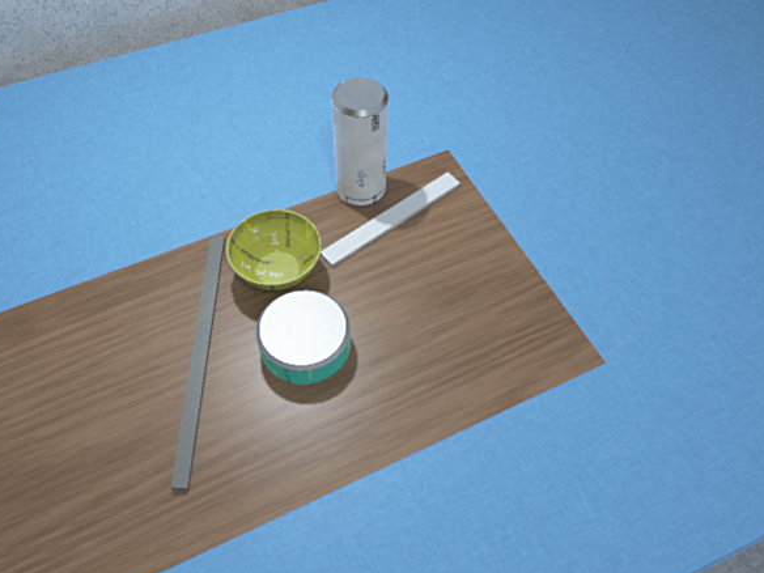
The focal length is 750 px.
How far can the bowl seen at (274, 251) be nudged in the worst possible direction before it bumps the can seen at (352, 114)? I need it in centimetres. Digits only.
6
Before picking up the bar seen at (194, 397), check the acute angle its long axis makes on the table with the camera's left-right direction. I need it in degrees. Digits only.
90
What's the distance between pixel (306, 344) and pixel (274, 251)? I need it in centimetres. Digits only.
13
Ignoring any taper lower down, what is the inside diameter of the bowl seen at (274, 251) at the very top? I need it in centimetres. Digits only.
9
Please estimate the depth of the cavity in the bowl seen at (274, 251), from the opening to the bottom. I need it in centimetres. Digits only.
4
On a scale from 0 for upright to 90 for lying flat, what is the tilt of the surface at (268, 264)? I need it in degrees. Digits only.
90
